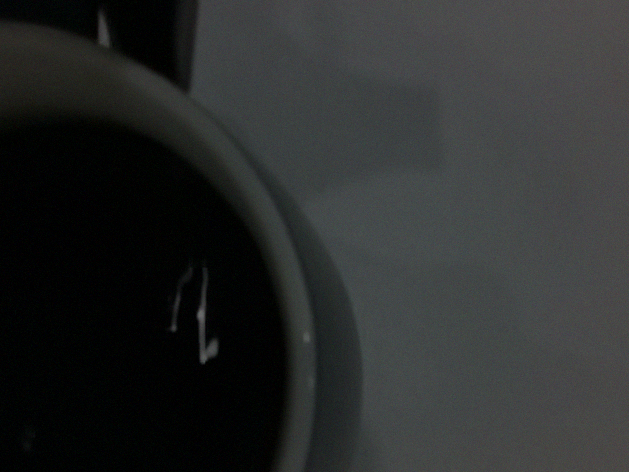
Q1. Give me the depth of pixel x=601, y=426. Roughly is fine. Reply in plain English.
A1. Around 180 mm.

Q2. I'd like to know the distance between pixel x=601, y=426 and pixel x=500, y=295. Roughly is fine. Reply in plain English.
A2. Straight line: 41 mm.

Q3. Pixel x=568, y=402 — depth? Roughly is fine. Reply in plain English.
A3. The depth is 182 mm.

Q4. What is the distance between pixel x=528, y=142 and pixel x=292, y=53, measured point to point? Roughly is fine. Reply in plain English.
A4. Around 69 mm, point to point.

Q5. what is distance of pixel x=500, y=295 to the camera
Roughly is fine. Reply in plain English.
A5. Its depth is about 188 mm.

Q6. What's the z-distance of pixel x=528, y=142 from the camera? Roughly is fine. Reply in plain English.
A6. Its depth is about 192 mm.

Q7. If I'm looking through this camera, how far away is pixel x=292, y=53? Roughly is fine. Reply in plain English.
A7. Maybe 202 mm.

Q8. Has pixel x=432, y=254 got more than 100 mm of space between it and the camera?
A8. yes

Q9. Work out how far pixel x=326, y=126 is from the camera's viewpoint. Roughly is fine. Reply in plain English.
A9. Around 197 mm.

